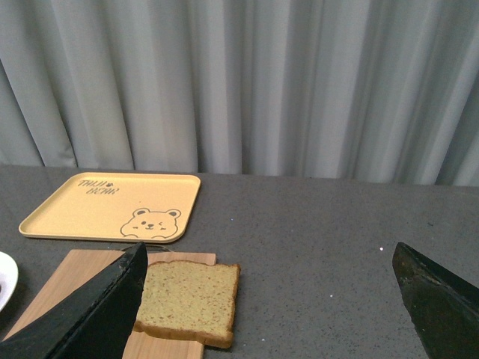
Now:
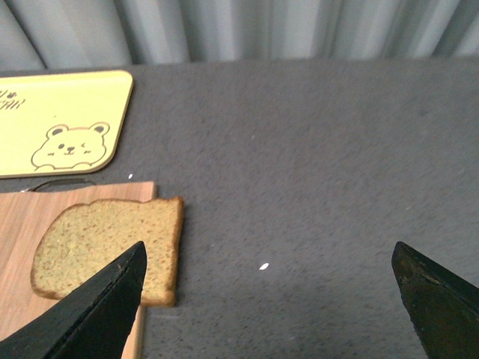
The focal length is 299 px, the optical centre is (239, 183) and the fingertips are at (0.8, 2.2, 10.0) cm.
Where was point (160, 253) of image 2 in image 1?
[222, 303]
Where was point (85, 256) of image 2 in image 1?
[165, 298]
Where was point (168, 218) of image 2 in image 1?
[229, 278]
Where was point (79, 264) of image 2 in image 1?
[160, 303]
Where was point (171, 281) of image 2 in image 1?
[231, 324]
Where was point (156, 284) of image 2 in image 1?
[219, 325]
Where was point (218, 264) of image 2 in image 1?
[264, 322]
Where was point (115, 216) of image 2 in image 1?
[188, 272]
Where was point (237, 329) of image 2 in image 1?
out of view
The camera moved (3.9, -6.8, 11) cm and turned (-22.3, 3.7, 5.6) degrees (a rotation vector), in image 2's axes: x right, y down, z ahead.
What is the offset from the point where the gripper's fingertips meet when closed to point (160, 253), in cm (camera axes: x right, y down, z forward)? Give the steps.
In image 1: (222, 303)
Lens distortion: small
Without the rotation = (222, 303) rotated by (22.3, -3.7, -5.6) degrees = (210, 183)
Disparity in y = 183 − 253 = -70 px
Pixels from centre = 183 − 183 = 0 px
Depth = (focal length × move down − pixels from centre × move ahead) / disparity = (299 × (-6.8) − 0 × 11) / (-70) = (-2033.2 − 0) / (-70) = -2033.2 / (-70) = 29.0 cm
Right of the camera ≈ -7.8 cm
Down from the camera ≈ 6.9 cm
Offset = (right, down, depth) − fingertips = (-7.8, 6.9, 29.0) − (0.8, 2.2, 10.0) = (-8.6, 4.7, 19.0) cm
Between the fingers? no
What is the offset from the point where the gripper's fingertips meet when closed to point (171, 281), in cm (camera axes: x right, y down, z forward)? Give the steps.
In image 1: (231, 324)
Lens distortion: small
Without the rotation = (231, 324) rotated by (22.3, -3.7, -5.6) degrees = (220, 200)
Disparity in y = 200 − 281 = -81 px
Pixels from centre = 200 − 183 = 17 px
Depth = (focal length × move down − pixels from centre × move ahead) / disparity = (299 × (-6.8) − 17 × 11) / (-81) = (-2033.2 − 187) / (-81) = -2220.2 / (-81) = 27.4 cm
Right of the camera = (x − centre x) × depth / focal length = (171 − 239) × 27.4 / 299 = -6.2 cm
Down from the camera = (y − centre y) × depth / focal length = (281 − 183) × 27.4 / 299 = 9.0 cm
Offset = (right, down, depth) − fingertips = (-6.2, 9.0, 27.4) − (0.8, 2.2, 10.0) = (-7.0, 6.8, 17.4) cm
Between the fingers? no
